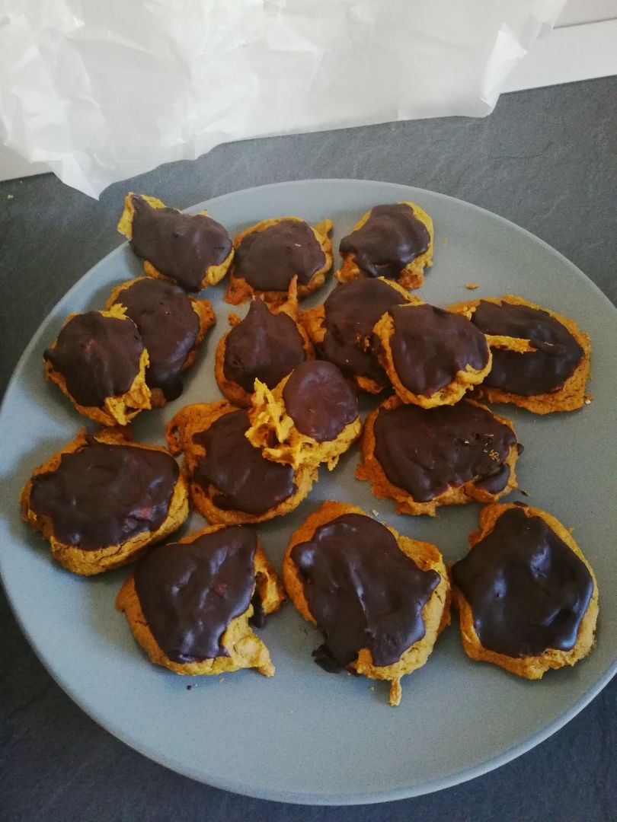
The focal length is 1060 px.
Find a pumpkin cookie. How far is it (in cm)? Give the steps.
Location: (525, 593)
Endpoints: (503, 505), (541, 677)
Size in the image = √((541 - 503)² + (677 - 505)²) = 176 px
Actual size ≈ 6.7 cm
Depth = focal length × actual size / size in the image = 1060 × 6.7 / 176 = 40.4 cm
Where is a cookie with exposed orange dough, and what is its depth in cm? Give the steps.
Location: (367, 593)
Endpoints: (309, 517), (421, 665)
Size in the image = √((421 - 309)² + (665 - 517)²) = 186 px
Actual size ≈ 7.1 cm
Depth = focal length × actual size / size in the image = 1060 × 7.1 / 186 = 40.5 cm
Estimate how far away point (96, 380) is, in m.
0.430
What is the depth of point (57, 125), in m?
0.509
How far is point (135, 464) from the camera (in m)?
0.418
